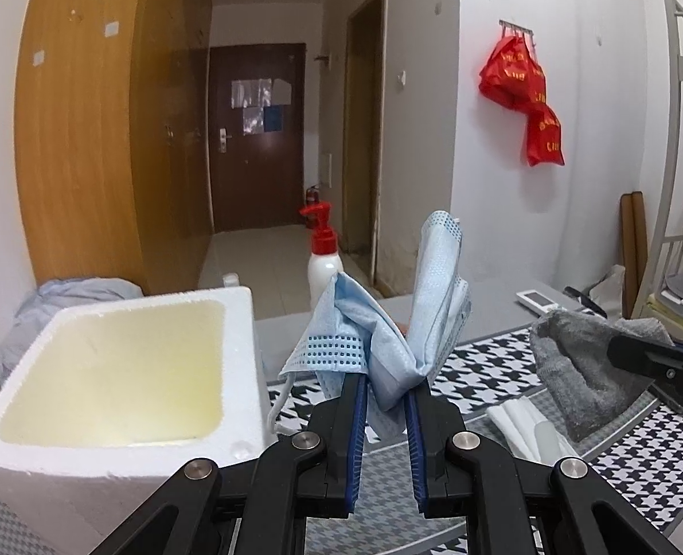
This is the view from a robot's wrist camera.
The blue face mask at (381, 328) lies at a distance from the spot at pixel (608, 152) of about 2.2 m.
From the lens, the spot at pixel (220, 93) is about 3.2 m away.
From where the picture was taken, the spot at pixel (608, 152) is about 1.5 m away.
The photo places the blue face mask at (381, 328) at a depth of 0.1 m.
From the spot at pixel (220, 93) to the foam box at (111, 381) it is 3.7 m.
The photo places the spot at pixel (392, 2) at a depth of 1.6 m.
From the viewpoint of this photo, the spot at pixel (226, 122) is 3.3 m away.
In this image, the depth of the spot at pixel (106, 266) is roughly 1.2 m.
